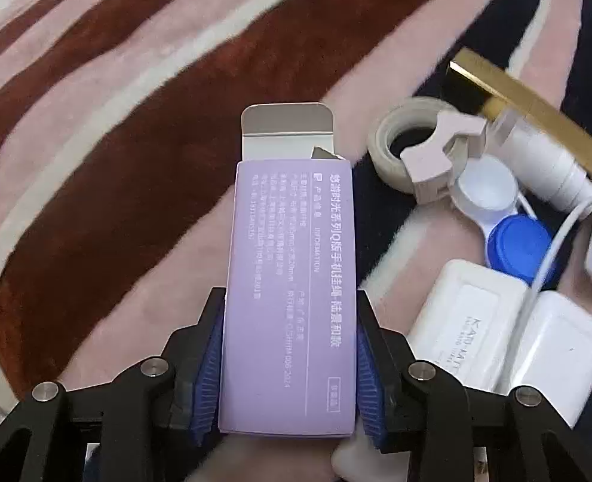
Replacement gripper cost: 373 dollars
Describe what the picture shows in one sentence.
A light purple box with printed Chinese text lies between black gripper fingers on a striped cloth, with a roll of tape, white items and other small objects to the right.
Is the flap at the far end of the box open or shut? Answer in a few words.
It is open
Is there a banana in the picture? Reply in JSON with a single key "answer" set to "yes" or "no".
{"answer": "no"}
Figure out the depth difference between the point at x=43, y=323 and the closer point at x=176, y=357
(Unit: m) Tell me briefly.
0.046 m, approximately.
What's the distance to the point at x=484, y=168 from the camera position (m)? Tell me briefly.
I'd estimate 0.129 m.
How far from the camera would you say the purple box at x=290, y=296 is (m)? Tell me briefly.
Approximately 0.099 m.
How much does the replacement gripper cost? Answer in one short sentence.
The replacement gripper costs 373 dollars.
